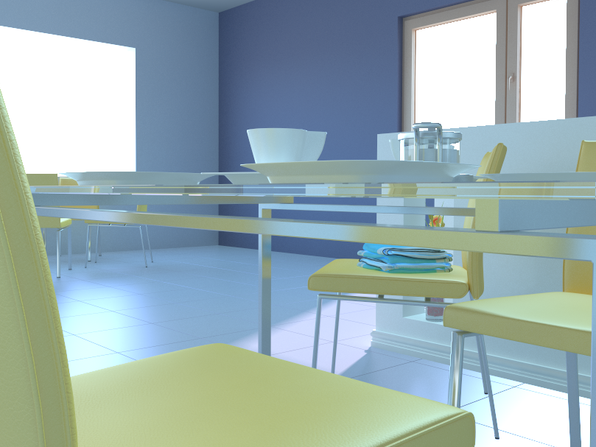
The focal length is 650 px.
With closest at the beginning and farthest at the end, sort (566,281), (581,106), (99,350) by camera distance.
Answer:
1. (566,281)
2. (99,350)
3. (581,106)

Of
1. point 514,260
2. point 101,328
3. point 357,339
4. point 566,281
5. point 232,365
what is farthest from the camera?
point 101,328

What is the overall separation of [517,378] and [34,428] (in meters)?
1.90

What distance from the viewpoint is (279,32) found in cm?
623

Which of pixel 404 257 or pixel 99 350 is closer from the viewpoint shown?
pixel 404 257

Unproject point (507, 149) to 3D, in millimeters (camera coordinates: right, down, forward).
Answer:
(656, -233, 2032)

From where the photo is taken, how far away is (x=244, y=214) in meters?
6.72

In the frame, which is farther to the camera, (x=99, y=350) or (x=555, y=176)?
(x=99, y=350)

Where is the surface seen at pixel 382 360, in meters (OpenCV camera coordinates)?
(0.29, 0.47, 2.27)

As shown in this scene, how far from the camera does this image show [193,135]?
6.83m

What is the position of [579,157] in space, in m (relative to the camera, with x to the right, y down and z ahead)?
(0.62, -0.14, 1.43)

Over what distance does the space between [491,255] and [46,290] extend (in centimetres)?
190

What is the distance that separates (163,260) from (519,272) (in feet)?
13.0

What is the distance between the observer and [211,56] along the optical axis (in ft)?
22.7

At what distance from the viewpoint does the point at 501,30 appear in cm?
451

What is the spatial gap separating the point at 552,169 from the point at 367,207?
80 centimetres

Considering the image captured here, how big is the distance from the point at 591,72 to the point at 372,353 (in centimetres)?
266

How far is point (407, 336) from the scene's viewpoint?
2.36 metres

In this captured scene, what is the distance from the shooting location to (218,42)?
6.98 meters

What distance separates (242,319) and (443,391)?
126 cm

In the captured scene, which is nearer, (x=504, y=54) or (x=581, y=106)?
(x=581, y=106)

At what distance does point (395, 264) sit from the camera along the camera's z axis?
64.9 inches

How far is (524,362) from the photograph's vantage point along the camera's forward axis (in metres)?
2.01
